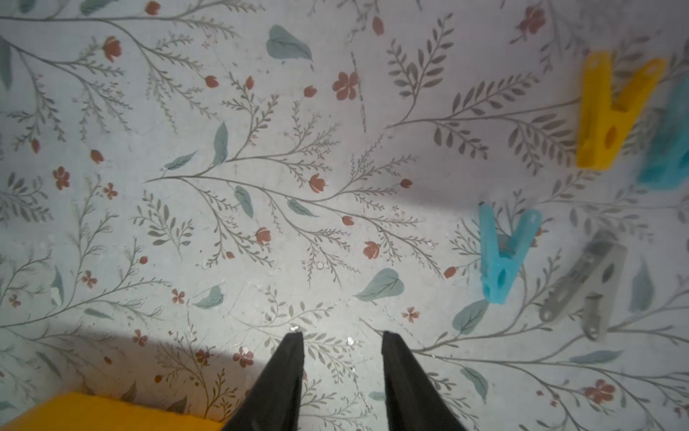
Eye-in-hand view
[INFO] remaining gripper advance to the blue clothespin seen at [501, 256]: 0.057 meters
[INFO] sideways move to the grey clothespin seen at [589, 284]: 0.140 meters to the right
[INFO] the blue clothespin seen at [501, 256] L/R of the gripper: right
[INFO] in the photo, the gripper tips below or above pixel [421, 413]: above
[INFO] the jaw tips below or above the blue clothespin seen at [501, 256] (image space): below
